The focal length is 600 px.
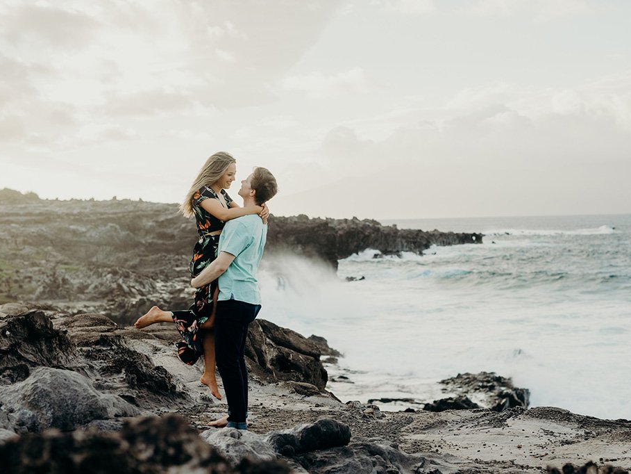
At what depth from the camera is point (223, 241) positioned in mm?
4233

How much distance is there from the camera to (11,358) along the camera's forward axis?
5620 millimetres

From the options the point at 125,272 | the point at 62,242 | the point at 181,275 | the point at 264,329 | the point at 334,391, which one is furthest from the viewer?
the point at 62,242

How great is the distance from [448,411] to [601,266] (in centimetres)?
3437

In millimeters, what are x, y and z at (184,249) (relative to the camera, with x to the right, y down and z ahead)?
(-7973, 787, 37085)

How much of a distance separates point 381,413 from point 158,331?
387cm

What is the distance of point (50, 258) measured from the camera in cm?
2483

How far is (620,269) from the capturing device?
3658 centimetres

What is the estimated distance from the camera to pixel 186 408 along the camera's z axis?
5.94 metres

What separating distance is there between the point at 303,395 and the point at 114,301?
33.3ft

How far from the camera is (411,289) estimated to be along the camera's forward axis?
30.2m

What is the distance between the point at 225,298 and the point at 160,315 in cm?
75

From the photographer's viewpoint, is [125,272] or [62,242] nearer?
[125,272]

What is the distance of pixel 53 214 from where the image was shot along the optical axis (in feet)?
125

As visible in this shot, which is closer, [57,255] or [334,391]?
[334,391]

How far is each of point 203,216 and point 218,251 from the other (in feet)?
1.04

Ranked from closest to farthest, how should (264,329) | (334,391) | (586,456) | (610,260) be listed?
(586,456), (264,329), (334,391), (610,260)

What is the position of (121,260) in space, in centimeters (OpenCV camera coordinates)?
(-982, 122, 3083)

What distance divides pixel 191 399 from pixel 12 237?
26504mm

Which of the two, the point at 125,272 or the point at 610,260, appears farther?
the point at 610,260

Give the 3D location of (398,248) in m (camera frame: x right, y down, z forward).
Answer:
(7.59, 1.05, 55.26)

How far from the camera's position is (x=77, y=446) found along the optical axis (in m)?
1.48

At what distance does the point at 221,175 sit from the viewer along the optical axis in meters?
4.44
